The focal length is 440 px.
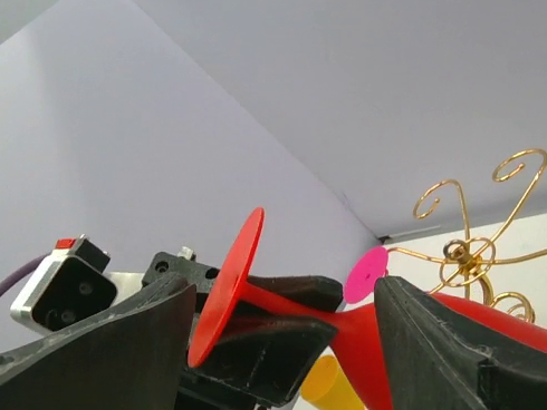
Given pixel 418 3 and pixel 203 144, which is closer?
pixel 418 3

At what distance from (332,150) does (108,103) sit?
0.507m

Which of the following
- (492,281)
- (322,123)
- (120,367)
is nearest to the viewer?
(120,367)

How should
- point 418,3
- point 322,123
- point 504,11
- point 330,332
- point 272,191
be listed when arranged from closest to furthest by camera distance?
point 330,332 → point 504,11 → point 418,3 → point 322,123 → point 272,191

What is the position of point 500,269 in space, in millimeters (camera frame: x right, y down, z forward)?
(423, 119, 791)

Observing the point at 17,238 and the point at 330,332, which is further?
the point at 17,238

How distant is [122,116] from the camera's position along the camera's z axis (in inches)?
36.98

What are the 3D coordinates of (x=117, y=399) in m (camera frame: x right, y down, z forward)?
(-0.030, 0.037, 0.084)

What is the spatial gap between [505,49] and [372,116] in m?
0.292

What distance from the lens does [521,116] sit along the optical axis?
2.402ft

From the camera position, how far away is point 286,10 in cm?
81.6

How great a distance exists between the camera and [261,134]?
1.109m

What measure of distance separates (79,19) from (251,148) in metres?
0.455

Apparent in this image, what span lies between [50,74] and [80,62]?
6.5 centimetres

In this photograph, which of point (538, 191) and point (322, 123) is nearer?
point (538, 191)

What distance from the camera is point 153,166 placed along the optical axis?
0.952 metres

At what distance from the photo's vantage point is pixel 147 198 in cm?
93.1

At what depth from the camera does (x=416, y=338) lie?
0.097 metres

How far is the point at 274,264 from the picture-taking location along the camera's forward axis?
1.057m

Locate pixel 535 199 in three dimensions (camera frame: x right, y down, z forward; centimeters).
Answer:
(52.2, -1.0, 84.7)

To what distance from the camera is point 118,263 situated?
877 millimetres

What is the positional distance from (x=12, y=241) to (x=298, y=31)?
64.8 cm

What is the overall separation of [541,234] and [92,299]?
0.788m
